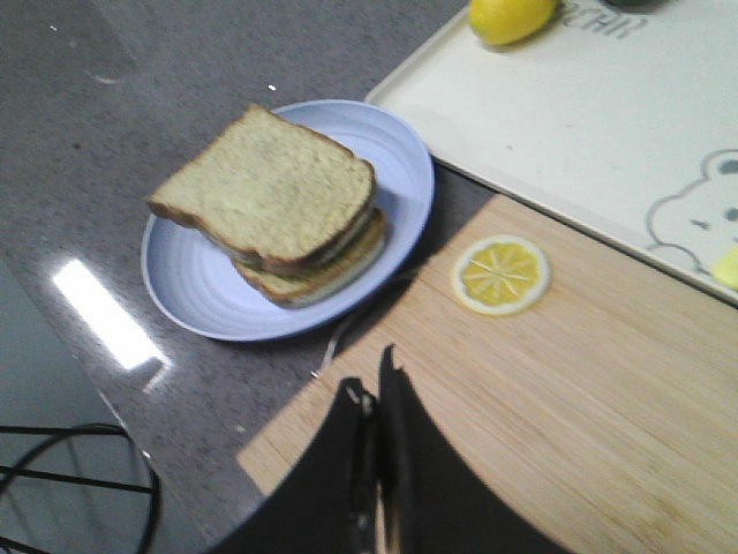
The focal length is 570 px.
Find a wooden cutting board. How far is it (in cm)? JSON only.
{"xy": [588, 403], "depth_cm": 29.8}
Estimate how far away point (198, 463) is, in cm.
34.8
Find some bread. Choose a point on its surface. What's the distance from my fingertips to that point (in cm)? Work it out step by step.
Where the fingertips would meet: at (380, 419), depth ≈ 11.7 cm
Bread: at (280, 195), depth ≈ 39.4 cm
Ahead = object depth - fingertip depth = 39.4 - 11.7 = 27.7 cm
Right of the fingertips ≈ -6.2 cm
Down from the fingertips ≈ -7.9 cm
Straight-line distance = sqrt(ahead^2 + right^2 + down^2) = sqrt(27.7^2 + (-6.2)^2 + (-7.9)^2) = 29.5 cm
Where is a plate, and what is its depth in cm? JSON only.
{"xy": [193, 283], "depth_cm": 42.6}
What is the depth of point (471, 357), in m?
0.331
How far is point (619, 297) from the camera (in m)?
0.327
